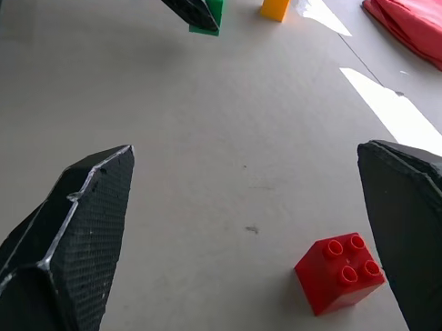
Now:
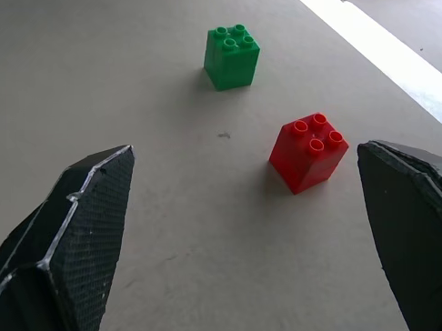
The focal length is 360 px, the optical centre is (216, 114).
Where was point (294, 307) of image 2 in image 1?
out of view
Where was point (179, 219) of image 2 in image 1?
[188, 320]
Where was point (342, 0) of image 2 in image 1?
[398, 94]
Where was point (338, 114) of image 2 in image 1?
hidden
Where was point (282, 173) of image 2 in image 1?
[306, 288]
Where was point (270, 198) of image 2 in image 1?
[288, 315]
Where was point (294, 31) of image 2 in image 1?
[343, 121]
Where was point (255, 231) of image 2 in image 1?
out of view
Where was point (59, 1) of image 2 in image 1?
[118, 51]
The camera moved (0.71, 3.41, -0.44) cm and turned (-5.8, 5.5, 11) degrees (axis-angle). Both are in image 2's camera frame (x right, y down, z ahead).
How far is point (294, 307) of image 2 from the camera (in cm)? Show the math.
Same point in image 1: out of view, so can't triangulate
Depth ≈ 18.2 cm
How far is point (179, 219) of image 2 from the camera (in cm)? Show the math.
Same point in image 1: (188, 320)
Lens distortion: small
Corrected for the turn = (188, 320) rotated by (5.8, -5.5, -11) degrees = (190, 280)
Shift in y = 280 - 219 = 61 px
Pixels from centre = 280 - 114 = 166 px
Depth = (focal length · move down - pixels from centre · move ahead) / shift = (360 · 3.41 - 166 · (-0.44)) / 61 = (1227.6 - (-73.04)) / 61 = 1300.64 / 61 = 21.3 cm
